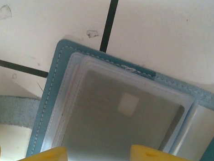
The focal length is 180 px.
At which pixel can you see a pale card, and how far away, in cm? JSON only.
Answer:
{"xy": [131, 124], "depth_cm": 10.2}

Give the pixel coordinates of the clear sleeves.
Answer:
[73, 82]

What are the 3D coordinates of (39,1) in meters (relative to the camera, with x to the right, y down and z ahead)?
(-0.038, -0.045, 0.102)

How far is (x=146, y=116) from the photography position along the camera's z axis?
0.10 m

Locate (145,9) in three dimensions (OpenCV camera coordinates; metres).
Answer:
(0.020, -0.037, 0.099)

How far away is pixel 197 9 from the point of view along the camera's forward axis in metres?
0.10

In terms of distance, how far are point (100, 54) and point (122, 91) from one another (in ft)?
0.08

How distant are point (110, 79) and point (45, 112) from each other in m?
0.05

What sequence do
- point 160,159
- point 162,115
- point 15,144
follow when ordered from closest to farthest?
1. point 160,159
2. point 162,115
3. point 15,144

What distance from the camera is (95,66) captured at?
0.10m

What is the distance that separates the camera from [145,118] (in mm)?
101

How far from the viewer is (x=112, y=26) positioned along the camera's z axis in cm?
10.2

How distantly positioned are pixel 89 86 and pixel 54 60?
26mm

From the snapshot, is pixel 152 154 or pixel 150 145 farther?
pixel 150 145

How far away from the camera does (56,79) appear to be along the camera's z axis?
10.5 centimetres

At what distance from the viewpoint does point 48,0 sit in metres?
0.10

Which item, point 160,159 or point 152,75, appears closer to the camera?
point 160,159

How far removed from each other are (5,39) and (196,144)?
0.420ft

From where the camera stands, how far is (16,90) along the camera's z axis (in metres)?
0.11
